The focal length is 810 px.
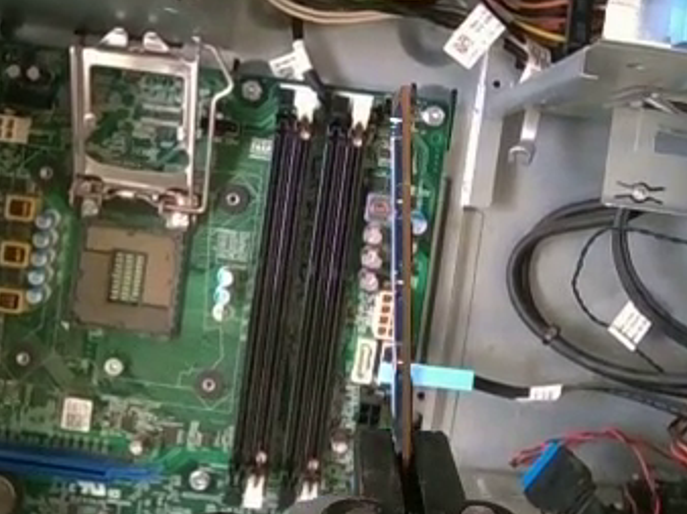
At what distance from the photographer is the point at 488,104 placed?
30.5 cm

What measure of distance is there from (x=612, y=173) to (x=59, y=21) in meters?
0.210

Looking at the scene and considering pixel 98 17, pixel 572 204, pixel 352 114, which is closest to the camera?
pixel 98 17

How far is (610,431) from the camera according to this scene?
33.4 centimetres

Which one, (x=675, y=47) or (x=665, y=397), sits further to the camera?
(x=665, y=397)

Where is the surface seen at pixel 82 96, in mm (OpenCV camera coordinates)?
(-99, -61, 300)

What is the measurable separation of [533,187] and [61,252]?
7.59 inches

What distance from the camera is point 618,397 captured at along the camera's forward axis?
0.321 m

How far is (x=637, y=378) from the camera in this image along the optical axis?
0.309 meters

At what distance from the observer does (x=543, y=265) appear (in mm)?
335

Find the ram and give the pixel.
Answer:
(405,281)

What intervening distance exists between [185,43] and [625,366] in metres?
0.216

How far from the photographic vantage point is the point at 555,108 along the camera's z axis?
0.997 ft

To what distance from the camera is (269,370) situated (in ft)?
1.047

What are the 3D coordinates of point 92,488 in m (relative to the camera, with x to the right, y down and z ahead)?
(-0.102, 0.093, 0.331)

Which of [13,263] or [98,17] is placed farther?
[13,263]

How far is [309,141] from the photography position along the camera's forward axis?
1.019 feet

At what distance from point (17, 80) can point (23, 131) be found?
0.067 ft

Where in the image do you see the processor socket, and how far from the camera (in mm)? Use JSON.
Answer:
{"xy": [139, 271], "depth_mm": 320}
